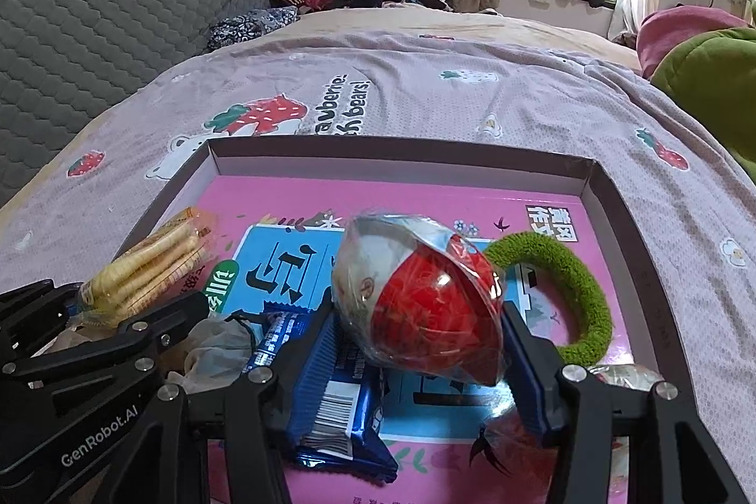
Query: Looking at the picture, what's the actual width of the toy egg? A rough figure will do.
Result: Approx. 6 cm.
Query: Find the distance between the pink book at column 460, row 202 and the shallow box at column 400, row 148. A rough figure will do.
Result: Approx. 6 cm.
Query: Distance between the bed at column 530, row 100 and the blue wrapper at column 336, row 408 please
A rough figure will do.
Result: Approx. 36 cm.
